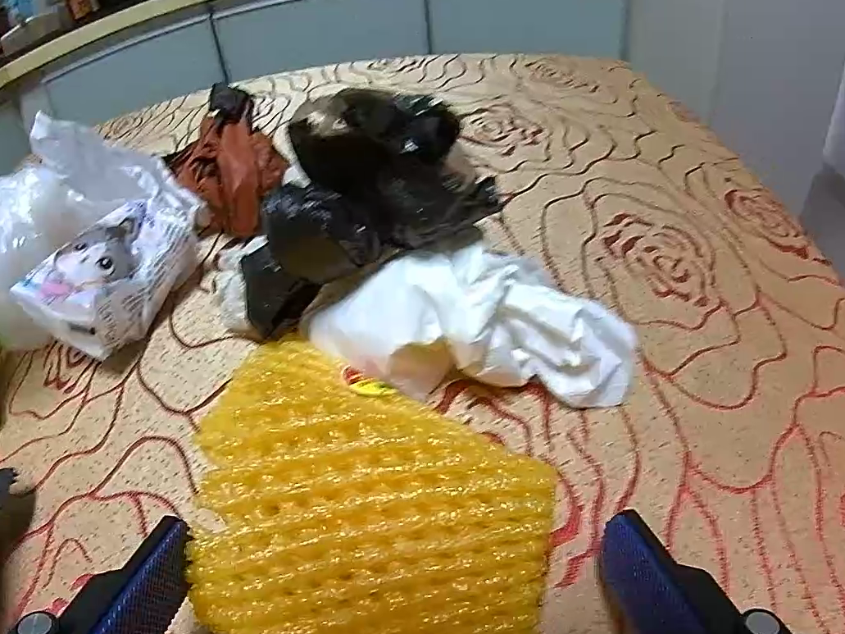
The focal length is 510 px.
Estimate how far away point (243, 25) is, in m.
0.66
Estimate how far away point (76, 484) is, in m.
0.15
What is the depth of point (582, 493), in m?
0.13
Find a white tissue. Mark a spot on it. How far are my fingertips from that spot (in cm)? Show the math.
Where the fingertips would meet: pixel (403, 520), depth ≈ 12.9 cm
White tissue: pixel (451, 307), depth ≈ 13.2 cm
Ahead = object depth − fingertip depth = 13.2 − 12.9 = 0.3 cm
Right of the fingertips ≈ 1.3 cm
Down from the fingertips ≈ -5.6 cm
Distance = √(ahead² + right² + down²) = √(0.3² + 1.3² + (-5.6)²) = 5.8 cm
